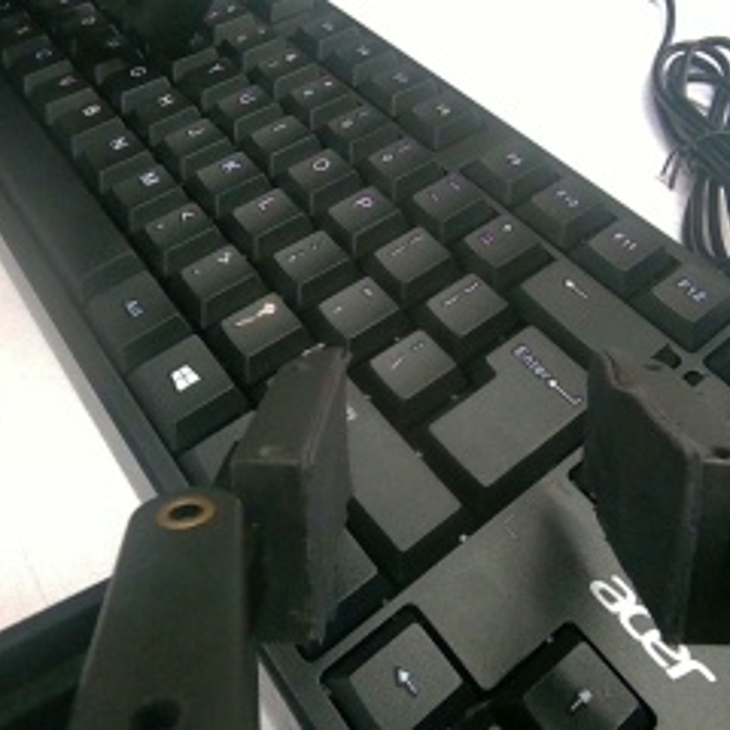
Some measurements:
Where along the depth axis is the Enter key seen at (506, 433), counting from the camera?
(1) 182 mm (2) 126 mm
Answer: (2) 126 mm
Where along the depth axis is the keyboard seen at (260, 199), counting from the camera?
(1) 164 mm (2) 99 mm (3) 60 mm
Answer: (1) 164 mm
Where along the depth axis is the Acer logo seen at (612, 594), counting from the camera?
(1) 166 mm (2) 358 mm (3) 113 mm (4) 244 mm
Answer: (3) 113 mm
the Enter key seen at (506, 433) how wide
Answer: 20 mm
